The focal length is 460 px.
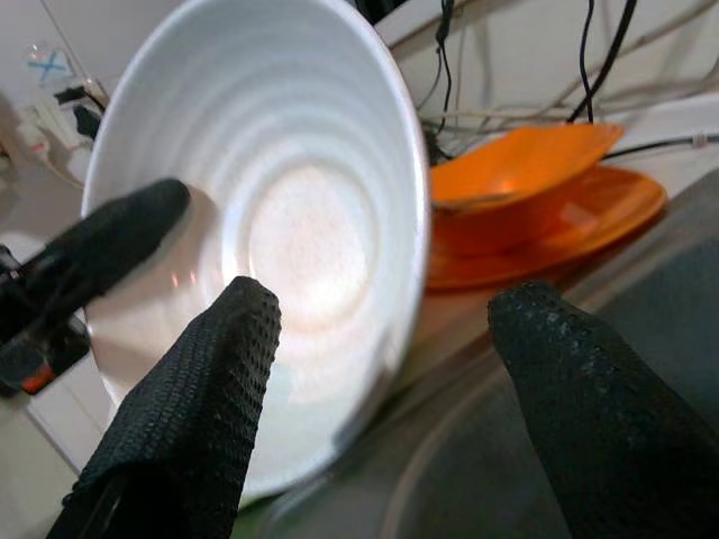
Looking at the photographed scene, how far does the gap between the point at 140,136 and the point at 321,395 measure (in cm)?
13.9

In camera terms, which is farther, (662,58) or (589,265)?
(662,58)

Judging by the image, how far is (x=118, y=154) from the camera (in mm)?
201

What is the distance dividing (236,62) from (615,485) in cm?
18.2

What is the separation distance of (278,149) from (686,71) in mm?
376

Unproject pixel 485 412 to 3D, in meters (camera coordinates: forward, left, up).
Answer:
(0.217, -0.064, -0.074)

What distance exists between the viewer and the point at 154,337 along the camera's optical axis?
199mm

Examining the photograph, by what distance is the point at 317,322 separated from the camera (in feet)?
0.62

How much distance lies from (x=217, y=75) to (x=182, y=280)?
9.4cm

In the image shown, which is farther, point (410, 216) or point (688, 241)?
point (688, 241)

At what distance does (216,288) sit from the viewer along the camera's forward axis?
0.705 ft

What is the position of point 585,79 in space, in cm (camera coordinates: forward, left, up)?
(43.4, -22.7, 17.8)

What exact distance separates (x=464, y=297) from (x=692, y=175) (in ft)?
0.63

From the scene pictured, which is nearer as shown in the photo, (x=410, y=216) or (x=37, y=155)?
(x=410, y=216)

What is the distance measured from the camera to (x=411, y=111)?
112 millimetres

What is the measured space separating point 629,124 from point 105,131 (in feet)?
1.43

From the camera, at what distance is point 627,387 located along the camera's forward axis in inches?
2.51

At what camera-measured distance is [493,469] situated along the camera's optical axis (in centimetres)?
21.8

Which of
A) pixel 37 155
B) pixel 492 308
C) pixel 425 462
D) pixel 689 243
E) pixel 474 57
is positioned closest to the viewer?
pixel 492 308

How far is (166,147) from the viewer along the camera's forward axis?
8.08 inches

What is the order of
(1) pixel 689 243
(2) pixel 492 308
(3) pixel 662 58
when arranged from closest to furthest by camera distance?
(2) pixel 492 308, (1) pixel 689 243, (3) pixel 662 58

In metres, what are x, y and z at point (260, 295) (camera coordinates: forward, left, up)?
(0.097, 0.020, -0.007)

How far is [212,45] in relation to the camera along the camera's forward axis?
0.575ft
